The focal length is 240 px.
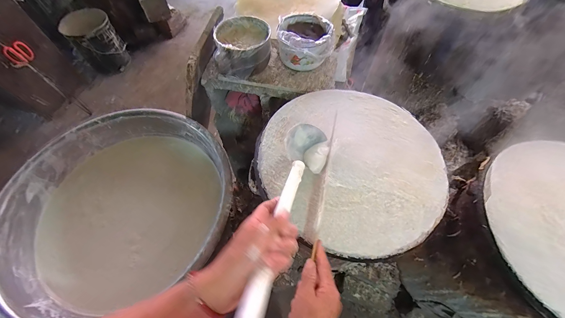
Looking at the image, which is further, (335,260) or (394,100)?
(394,100)

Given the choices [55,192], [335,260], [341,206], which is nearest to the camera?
[341,206]

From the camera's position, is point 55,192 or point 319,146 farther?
point 55,192

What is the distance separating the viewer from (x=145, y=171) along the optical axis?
0.750 meters

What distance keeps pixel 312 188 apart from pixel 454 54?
82.3 centimetres

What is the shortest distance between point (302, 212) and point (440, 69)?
85.5 cm

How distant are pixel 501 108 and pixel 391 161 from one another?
1.029m

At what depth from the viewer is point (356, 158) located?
0.492 m

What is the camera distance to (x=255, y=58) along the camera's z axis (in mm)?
650

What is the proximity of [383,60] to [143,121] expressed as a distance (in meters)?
0.954

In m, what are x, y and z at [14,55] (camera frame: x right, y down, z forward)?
(-1.392, -0.536, 1.272)

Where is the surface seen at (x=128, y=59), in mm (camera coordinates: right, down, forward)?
(-1136, -737, 1809)

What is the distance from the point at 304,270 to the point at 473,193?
0.394 meters

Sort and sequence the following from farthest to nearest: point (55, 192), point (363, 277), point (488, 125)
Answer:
point (488, 125) > point (363, 277) > point (55, 192)

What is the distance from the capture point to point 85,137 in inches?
28.94

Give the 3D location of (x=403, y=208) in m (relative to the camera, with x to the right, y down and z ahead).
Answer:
(0.223, 0.092, 0.453)

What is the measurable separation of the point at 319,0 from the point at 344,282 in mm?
1064

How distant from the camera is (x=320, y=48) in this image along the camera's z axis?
0.647 metres

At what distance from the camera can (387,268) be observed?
0.835 m

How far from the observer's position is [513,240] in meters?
0.435

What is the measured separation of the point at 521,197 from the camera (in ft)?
1.541

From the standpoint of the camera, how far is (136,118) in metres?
0.764

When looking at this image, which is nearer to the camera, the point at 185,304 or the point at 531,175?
the point at 185,304
